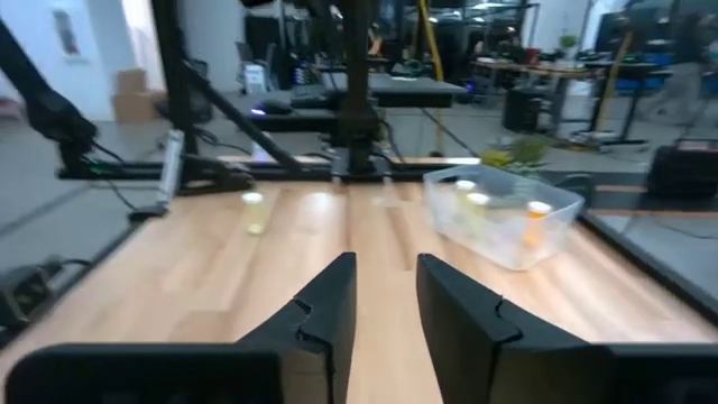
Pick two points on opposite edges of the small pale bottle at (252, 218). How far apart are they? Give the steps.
Actual span ≈ 6.8 cm
Edges: (252, 192), (252, 235)
Apparent span = 235 − 192 = 43 px
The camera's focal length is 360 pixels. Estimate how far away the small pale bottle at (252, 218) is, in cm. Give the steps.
Depth = focal length × actual span / apparent span = 360 × 6.8 / 43 = 56.9 cm
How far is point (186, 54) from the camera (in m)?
0.708
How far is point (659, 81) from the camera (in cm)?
423.2
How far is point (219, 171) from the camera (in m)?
0.715
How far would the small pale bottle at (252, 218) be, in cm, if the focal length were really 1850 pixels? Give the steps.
Depth = focal length × actual span / apparent span = 1850 × 6.8 / 43 = 292.6 cm
